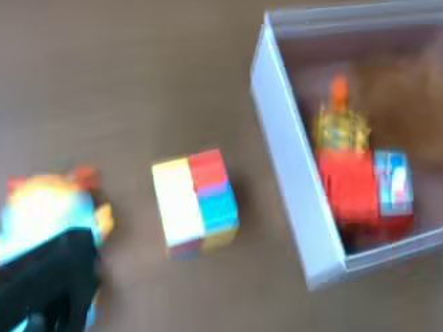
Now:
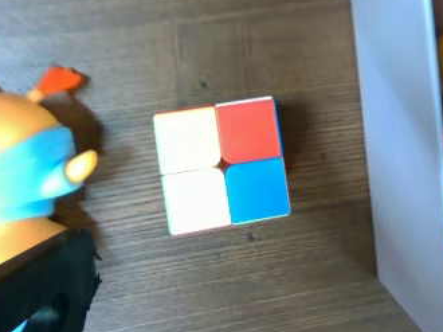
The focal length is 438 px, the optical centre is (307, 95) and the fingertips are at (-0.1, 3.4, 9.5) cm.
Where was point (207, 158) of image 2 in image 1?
[186, 189]
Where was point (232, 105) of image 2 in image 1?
[197, 156]
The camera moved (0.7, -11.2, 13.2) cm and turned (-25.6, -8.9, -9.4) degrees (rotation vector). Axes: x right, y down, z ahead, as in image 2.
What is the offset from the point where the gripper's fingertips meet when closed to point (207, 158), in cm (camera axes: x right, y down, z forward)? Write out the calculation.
In image 1: (186, 189)
Lens distortion: small
With the camera's turn undone = (186, 189) rotated by (25.6, 8.9, 9.4) degrees = (259, -25)
Shift in y = -25 − 158 = -183 px
Pixels from centre = -25 − 95 = -120 px
Depth = (focal length × move down − pixels from centre × move ahead) / shift = (438 × (-11.2) − (-120) × 13.2) / (-183) = (-4905.6 − (-1584)) / (-183) = -3321.6 / (-183) = 18.2 cm
Right of the camera = (x − centre x) × depth / focal length = (207 − 307) × 18.2 / 438 = -4.2 cm
Down from the camera = (y − centre y) × depth / focal length = (158 − 95) × 18.2 / 438 = 2.6 cm
Offset = (right, down, depth) − fingertips = (-4.2, 2.6, 18.2) − (-0.1, 3.4, 9.5) = (-4.1, -0.8, 8.7) cm
If I closed now, would that point be between the fingertips? no
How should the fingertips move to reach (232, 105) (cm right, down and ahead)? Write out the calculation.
In image 1: (197, 156)
Lens distortion: small
With the camera's turn undone = (197, 156) rotated by (25.6, 8.9, 9.4) degrees = (272, -57)
Shift in y = -57 − 105 = -162 px
Pixels from centre = -57 − 95 = -152 px
Depth = (focal length × move down − pixels from centre × move ahead) / shift = (438 × (-11.2) − (-152) × 13.2) / (-162) = (-4905.6 − (-2006.4)) / (-162) = -2899.2 / (-162) = 17.9 cm
Right of the camera = (x − centre x) × depth / focal length = (232 − 307) × 17.9 / 438 = -3.1 cm
Down from the camera = (y − centre y) × depth / focal length = (105 − 95) × 17.9 / 438 = 0.4 cm
Offset = (right, down, depth) − fingertips = (-3.1, 0.4, 17.9) − (-0.1, 3.4, 9.5) = (-3.0, -3.0, 8.4) cm
If I closed now, would that point be between the fingertips? no
